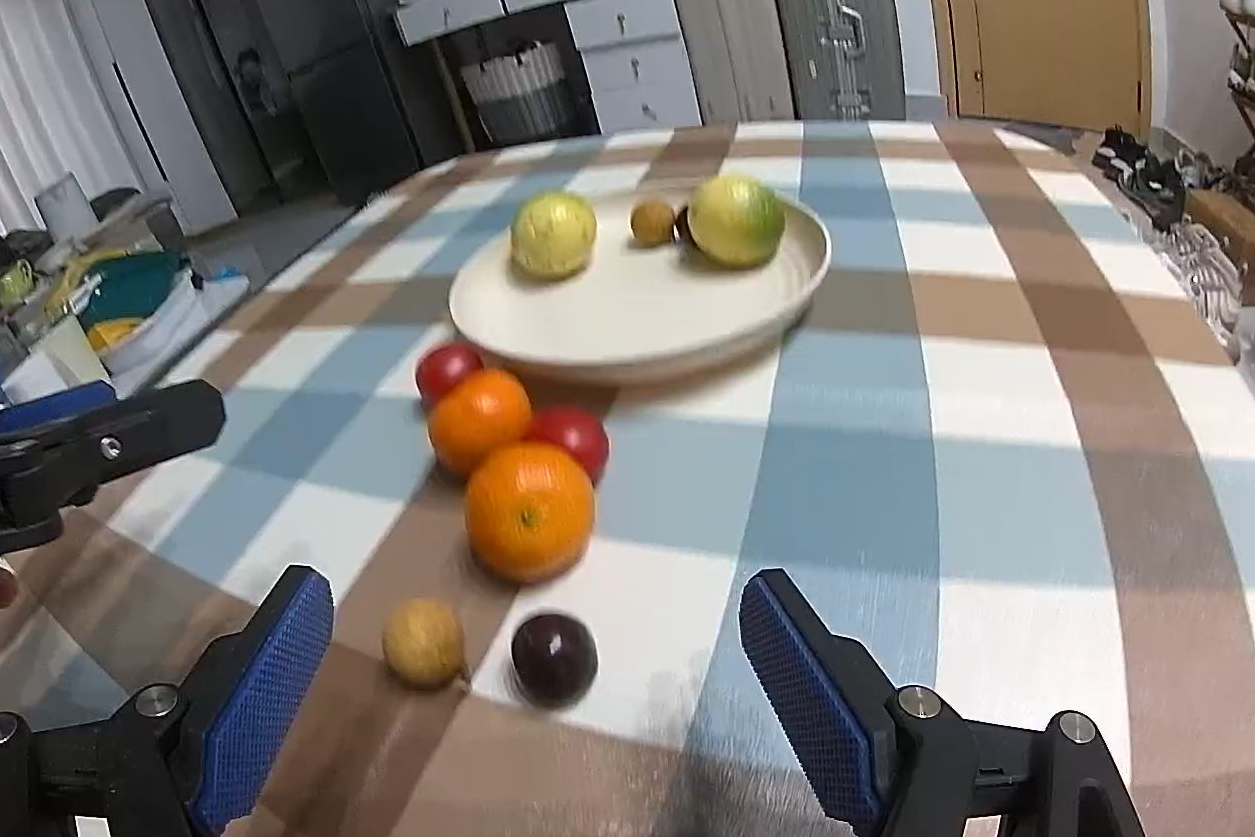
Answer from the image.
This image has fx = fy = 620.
Input: What depth does the camera see the small tan fruit seen at x=422, y=655 at? Reply in plain English.
Output: In this image, the depth of the small tan fruit seen at x=422, y=655 is roughly 16.3cm.
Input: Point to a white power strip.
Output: I don't see the white power strip anywhere in the frame.
Input: Find a dark purple fruit. Give the pixel, then the depth in centimetres.
Output: x=554, y=660, 15.2cm
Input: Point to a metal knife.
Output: There isn't a metal knife in this view.
